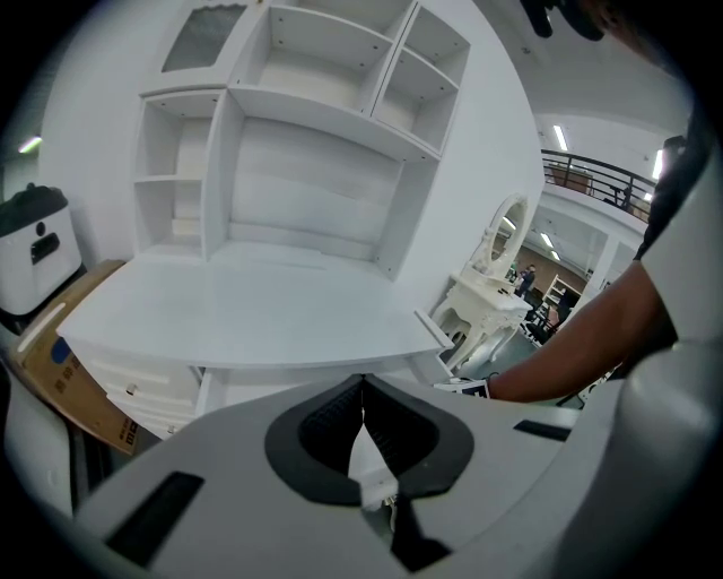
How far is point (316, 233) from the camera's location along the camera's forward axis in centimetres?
73.4

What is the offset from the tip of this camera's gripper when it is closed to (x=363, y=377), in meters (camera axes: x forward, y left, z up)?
(-0.009, 0.006, -0.001)

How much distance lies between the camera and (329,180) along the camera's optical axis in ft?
2.077

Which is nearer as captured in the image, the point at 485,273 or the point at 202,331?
the point at 202,331

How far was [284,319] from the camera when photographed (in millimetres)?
344

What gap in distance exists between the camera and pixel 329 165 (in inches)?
23.67

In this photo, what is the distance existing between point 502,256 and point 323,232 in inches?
67.14

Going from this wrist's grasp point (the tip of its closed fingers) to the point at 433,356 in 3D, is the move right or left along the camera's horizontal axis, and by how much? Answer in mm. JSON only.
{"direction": "right", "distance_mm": 208}

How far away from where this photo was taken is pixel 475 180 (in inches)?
33.26

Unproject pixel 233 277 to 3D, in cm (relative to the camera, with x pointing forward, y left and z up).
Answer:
(40.6, 34.7, 3.7)

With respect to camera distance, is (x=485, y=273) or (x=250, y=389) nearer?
(x=250, y=389)

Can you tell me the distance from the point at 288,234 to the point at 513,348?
3299mm

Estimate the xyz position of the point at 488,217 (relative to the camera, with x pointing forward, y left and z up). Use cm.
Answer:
(105.6, -97.2, 55.6)

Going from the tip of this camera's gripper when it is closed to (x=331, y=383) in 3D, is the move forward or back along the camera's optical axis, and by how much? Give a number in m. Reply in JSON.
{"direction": "back", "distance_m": 0.019}

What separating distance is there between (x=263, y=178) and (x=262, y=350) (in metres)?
0.647

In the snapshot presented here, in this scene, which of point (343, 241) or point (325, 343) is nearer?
point (325, 343)

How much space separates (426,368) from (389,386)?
47.2cm

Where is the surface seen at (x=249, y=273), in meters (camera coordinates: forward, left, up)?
(0.447, 0.324, 0.053)

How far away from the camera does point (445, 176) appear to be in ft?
2.552

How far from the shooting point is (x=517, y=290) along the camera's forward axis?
420.4cm

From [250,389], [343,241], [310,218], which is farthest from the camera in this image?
[343,241]

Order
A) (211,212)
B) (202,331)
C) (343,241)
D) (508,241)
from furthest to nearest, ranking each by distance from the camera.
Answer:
(508,241) > (343,241) > (211,212) > (202,331)

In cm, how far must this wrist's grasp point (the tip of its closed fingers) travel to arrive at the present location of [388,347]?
26.9

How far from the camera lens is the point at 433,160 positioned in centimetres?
50.8

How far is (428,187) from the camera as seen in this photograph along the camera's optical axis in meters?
0.552

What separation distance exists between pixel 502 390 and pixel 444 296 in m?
1.231

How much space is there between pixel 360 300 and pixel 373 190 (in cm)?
53.1
